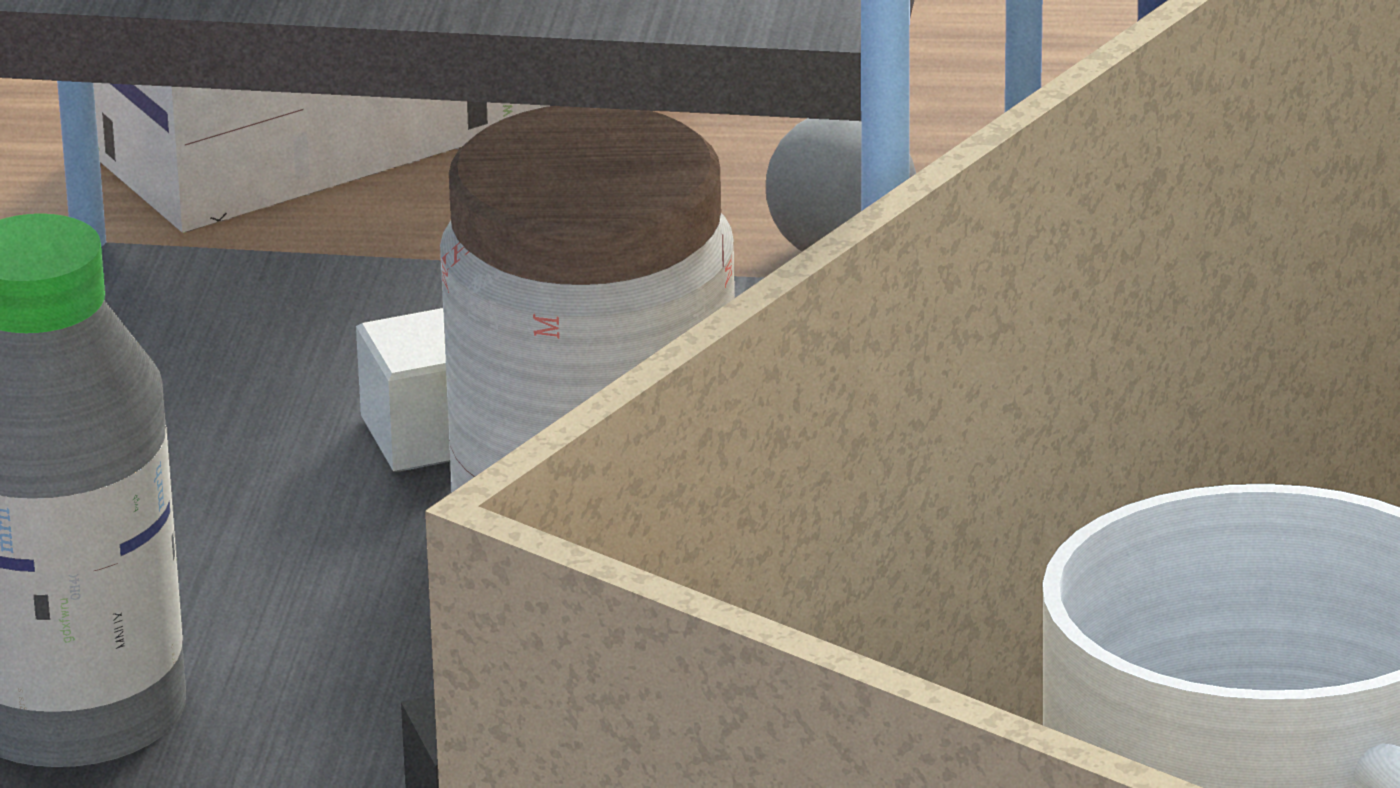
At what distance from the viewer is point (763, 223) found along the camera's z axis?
1513 mm

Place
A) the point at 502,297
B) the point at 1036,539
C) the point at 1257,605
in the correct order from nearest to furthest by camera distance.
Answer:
the point at 1257,605 → the point at 1036,539 → the point at 502,297

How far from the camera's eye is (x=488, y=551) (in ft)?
3.180

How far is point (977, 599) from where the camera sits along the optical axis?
3.713ft

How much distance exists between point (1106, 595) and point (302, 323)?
16.67 inches

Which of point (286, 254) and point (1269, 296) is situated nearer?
point (1269, 296)

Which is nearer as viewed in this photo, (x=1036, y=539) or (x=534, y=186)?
(x=1036, y=539)

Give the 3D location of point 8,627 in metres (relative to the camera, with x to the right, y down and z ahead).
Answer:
(-0.153, 0.052, 1.255)

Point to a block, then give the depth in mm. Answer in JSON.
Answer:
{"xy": [405, 388], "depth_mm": 1366}

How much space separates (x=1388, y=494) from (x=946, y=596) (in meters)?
0.187

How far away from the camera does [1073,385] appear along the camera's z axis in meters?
1.138

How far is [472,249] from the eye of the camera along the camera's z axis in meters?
1.224

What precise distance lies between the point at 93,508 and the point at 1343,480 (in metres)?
0.275

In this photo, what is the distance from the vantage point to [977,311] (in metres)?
1.097

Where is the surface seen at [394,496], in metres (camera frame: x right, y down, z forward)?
(-0.074, 0.025, 1.369)

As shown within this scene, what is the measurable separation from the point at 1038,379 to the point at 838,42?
0.090m

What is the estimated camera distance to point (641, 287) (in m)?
1.218

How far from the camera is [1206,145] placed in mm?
1154
